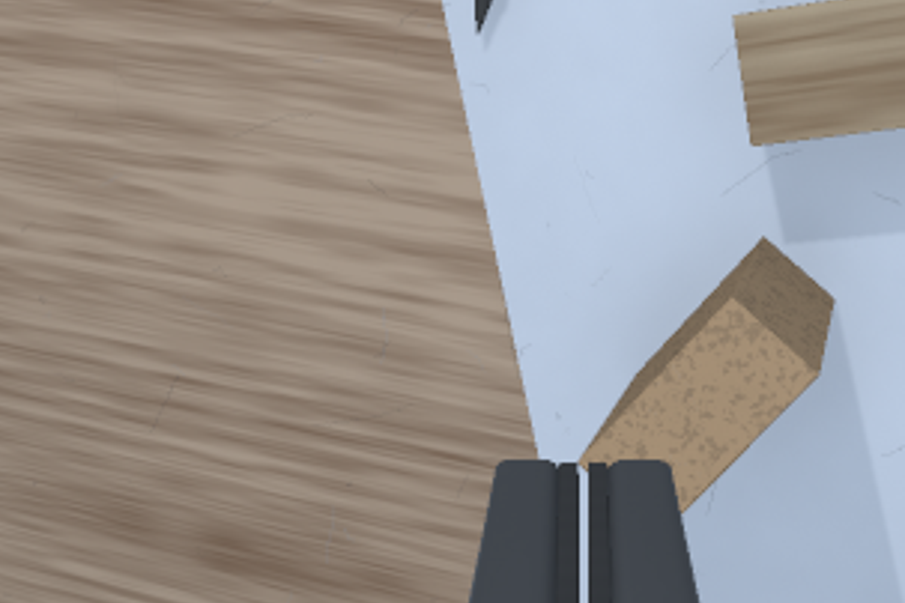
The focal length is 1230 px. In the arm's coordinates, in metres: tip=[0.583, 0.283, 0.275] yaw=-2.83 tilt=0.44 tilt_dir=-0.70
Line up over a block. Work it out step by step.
Block: at (873, 64)
Going straight down, the gripper lands at: (789, 160)
Error right in the picture ≈ 0.027 m
Error up in the picture ≈ 0.033 m
Picture right, in the arm's axes = (cos(yaw), sin(yaw)) = (cos(-2.83), sin(-2.83)) = (-0.952, -0.307)
Picture up, in the arm's axes = (-sin(yaw), cos(yaw)) = (0.307, -0.952)
Move = error right × picture right + error up × picture up = 0.027 × (-0.952, -0.307) + 0.033 × (0.307, -0.952) = (-0.016, -0.040) m
New position = tip + move = (0.583, 0.283) + (-0.016, -0.040) = (0.567, 0.243) m
Distance to move = √((-0.016)² + (-0.040)²) = 0.043 m
Lined up to begin with (within 0.02 m)? 0.043 ≥ 0.02, so no
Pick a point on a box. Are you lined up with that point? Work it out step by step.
Box: at (721, 374)
Going straight down, the gripper lands at: (789, 160)
Error right in the picture ≈ -0.011 m
Error up in the picture ≈ -0.046 m
Picture right, in the arm's axes = (cos(yaw), sin(yaw)) = (cos(-2.83), sin(-2.83)) = (-0.952, -0.307)
Picture up, in the arm's axes = (-sin(yaw), cos(yaw)) = (0.307, -0.952)
Move = error right × picture right + error up × picture up = -0.011 × (-0.952, -0.307) + (-0.046) × (0.307, -0.952) = (-0.004, 0.047) m
New position = tip + move = (0.583, 0.283) + (-0.004, 0.047) = (0.579, 0.330) m
Distance to move = √((-0.004)² + 0.047²) = 0.047 m
Lined up (within 0.02 m)? 0.047 ≥ 0.02, so no
